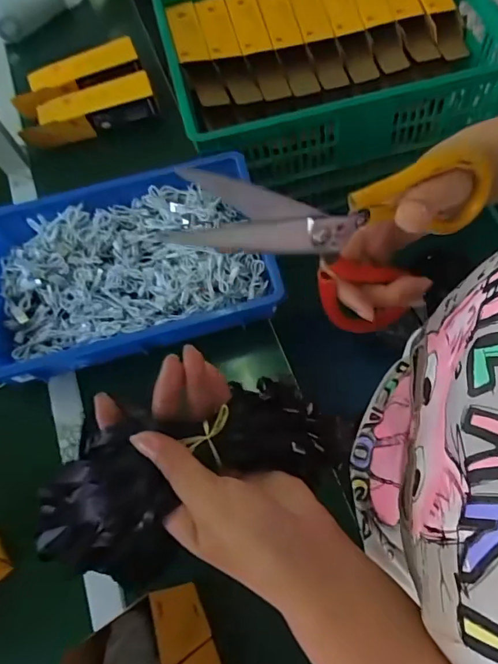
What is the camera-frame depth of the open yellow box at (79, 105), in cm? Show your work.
Edge pixels: (20, 134), (152, 93)
True size across the view ≈ 25.8 cm
Apparent size = √((152 - 20)² + (134 - 93)²) = 138 px
Focal length ≈ 450 px
Depth = focal length · true size / apparent size = 450 · 25.8 / 138 = 84.1 cm
